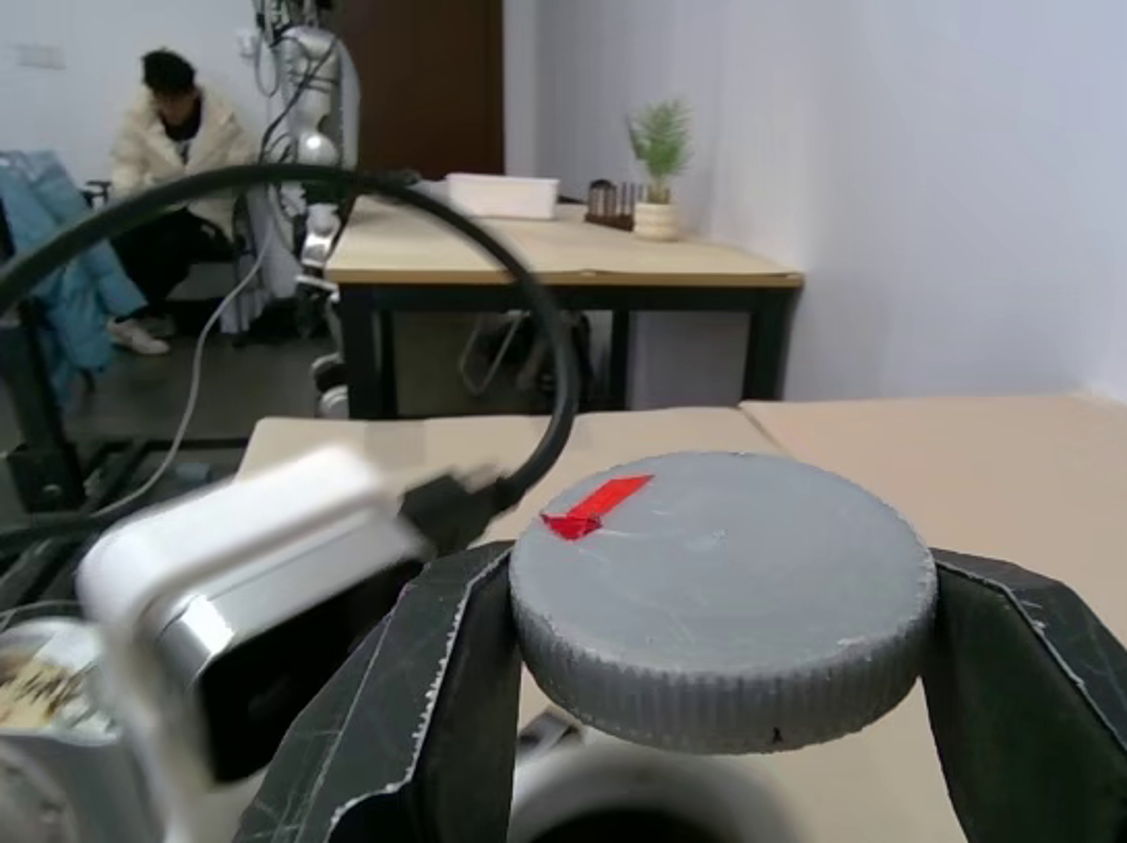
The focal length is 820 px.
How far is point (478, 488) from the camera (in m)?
0.16
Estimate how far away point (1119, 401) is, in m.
0.76
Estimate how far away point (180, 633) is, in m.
0.11
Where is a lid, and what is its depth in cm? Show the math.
Pixel: (722, 596)
Endpoints: (513, 603), (933, 603)
Span in pixels = 933 - 513 = 420 px
True span ≈ 4.4 cm
Distance = focal length * true span / span in pixels = 820 * 4.4 / 420 = 8.6 cm
